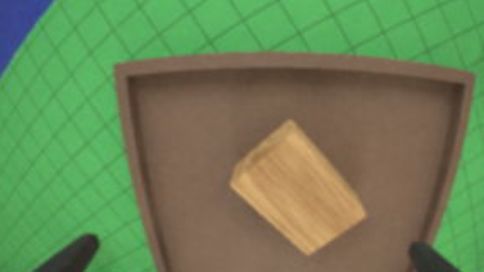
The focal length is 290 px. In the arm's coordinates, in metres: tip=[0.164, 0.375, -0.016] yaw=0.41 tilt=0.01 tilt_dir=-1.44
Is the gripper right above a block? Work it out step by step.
Block: at (298, 189)
Going straight down, the gripper lands at: (256, 183)
Offset right in the image ≈ 0.016 m
Offset up in the image ≈ -0.003 m
Image right, in the arm's axes = (cos(yaw), sin(yaw)) = (cos(0.41), sin(0.41)) = (0.917, 0.399)
Image up, in the arm's axes = (-sin(yaw), cos(yaw)) = (-0.399, 0.917)
Move = offset right * image right + offset up * image up = 0.016 * (0.917, 0.399) + (-0.003) * (-0.399, 0.917) = (0.016, 0.004) m
New position = tip + move = (0.164, 0.375) + (0.016, 0.004) = (0.180, 0.379) m
Length of the move = sqrt(0.016^2 + 0.004^2) = 0.016 m
Lined up (within 0.02 m)? 0.016 < 0.02, so yes
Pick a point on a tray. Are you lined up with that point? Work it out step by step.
Tray: at (347, 123)
Going straight down, the gripper lands at: (256, 183)
Offset right in the image ≈ 0.039 m
Offset up in the image ≈ 0.019 m
Image right, in the arm's axes = (cos(yaw), sin(yaw)) = (cos(0.41), sin(0.41)) = (0.917, 0.399)
Image up, in the arm's axes = (-sin(yaw), cos(yaw)) = (-0.399, 0.917)
Move = offset right * image right + offset up * image up = 0.039 * (0.917, 0.399) + 0.019 * (-0.399, 0.917) = (0.028, 0.033) m
New position = tip + move = (0.164, 0.375) + (0.028, 0.033) = (0.192, 0.408) m
Length of the move = sqrt(0.028^2 + 0.033^2) = 0.043 m
Lined up (within 0.02 m)? 0.043 >= 0.02, so no
